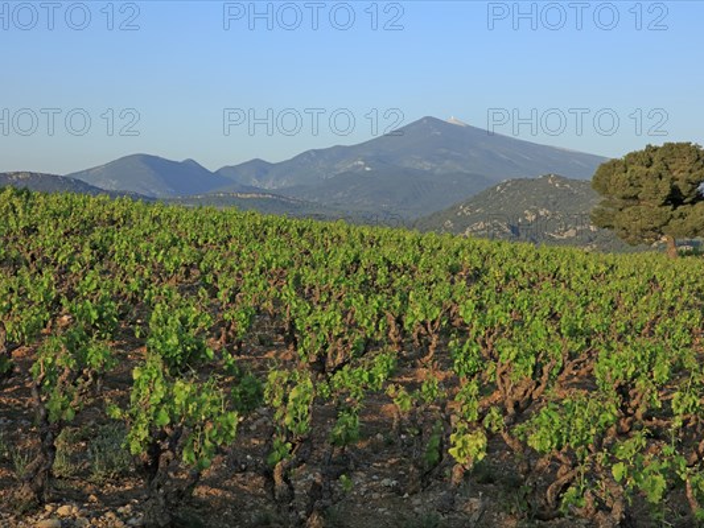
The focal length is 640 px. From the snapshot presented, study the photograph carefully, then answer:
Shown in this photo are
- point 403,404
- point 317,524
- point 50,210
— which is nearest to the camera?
point 317,524

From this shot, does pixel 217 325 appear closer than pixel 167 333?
No

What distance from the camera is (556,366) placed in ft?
42.2

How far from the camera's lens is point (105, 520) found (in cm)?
793

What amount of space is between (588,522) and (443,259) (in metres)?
18.9

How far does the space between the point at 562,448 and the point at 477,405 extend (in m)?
1.35

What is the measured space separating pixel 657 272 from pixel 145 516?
94.1ft

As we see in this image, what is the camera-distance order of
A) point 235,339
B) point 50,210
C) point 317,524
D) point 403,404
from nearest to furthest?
point 317,524, point 403,404, point 235,339, point 50,210

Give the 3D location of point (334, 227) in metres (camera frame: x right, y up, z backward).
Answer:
(-1.00, 2.12, -37.56)

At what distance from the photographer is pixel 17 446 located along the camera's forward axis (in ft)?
32.5

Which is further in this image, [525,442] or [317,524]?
[525,442]

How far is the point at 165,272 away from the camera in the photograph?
21.5 meters

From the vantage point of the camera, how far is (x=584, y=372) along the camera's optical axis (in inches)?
604

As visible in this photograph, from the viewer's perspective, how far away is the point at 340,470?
33.9 ft

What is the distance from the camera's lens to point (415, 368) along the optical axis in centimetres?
1647

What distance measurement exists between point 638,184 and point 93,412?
179 feet

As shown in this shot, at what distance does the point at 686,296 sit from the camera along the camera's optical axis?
2461cm

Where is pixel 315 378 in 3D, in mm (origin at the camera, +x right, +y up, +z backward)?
(-812, -2509, -14133)

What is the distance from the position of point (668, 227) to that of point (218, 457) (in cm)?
5425

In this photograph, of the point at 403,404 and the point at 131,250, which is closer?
the point at 403,404

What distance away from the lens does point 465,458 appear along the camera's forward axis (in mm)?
8592

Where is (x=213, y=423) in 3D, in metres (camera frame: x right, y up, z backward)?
(-1.65, -1.89, -7.64)

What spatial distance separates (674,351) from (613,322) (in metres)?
4.20
